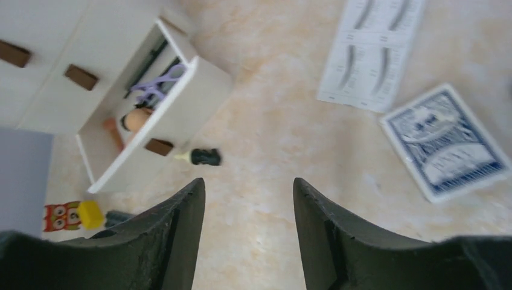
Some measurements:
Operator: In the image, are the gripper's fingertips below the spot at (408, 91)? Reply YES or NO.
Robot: YES.
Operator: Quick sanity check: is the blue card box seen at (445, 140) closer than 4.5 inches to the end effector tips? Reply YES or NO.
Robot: NO
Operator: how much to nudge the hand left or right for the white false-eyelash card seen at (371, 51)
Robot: Best guess: 5.1 inches to the right.
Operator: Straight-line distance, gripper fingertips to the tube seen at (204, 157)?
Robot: It's 8.9 inches.
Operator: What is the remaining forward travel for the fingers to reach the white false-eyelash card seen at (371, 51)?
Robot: The white false-eyelash card seen at (371, 51) is 7.1 inches ahead.
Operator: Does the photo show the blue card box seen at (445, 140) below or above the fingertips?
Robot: The blue card box seen at (445, 140) appears above the fingertips in the photo.
